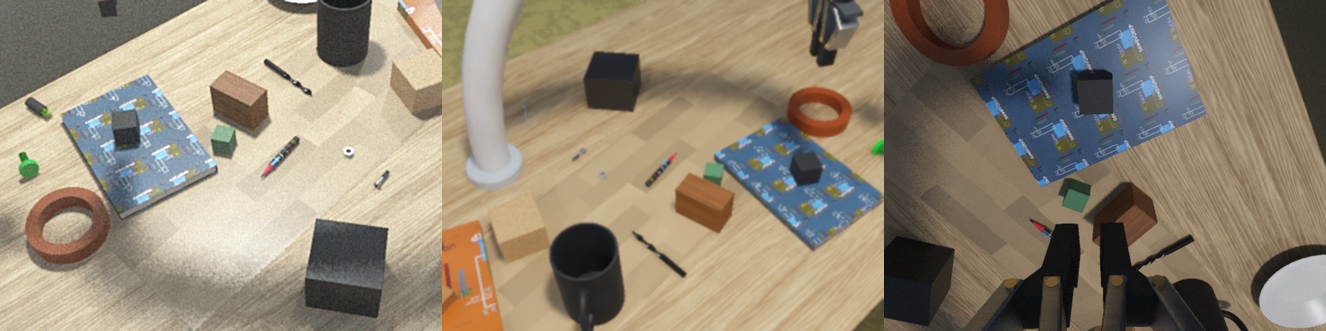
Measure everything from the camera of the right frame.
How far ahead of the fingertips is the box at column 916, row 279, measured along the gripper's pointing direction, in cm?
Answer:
17.1 centimetres from the fingertips.
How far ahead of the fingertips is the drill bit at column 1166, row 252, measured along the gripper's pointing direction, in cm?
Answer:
22.4 centimetres from the fingertips.
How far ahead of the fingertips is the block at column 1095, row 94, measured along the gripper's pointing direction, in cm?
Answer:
19.2 centimetres from the fingertips.
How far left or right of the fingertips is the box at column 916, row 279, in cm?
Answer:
23.8 centimetres left, roughly.
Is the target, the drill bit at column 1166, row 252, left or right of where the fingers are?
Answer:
Looks like right.
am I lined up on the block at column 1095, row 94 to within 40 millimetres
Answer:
yep
